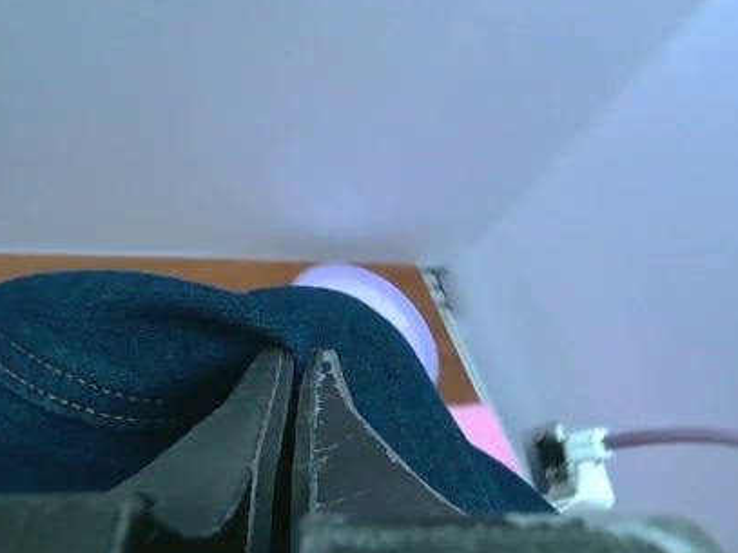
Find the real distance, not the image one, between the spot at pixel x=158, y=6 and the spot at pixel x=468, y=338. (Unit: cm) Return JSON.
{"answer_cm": 64.8}
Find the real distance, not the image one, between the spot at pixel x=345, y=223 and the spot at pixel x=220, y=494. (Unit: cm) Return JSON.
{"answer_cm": 75.2}
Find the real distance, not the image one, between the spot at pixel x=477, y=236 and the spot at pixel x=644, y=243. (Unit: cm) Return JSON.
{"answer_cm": 22.3}
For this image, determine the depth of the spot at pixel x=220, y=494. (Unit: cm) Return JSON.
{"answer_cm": 7.6}
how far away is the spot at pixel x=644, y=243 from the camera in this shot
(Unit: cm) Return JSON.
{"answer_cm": 79.4}
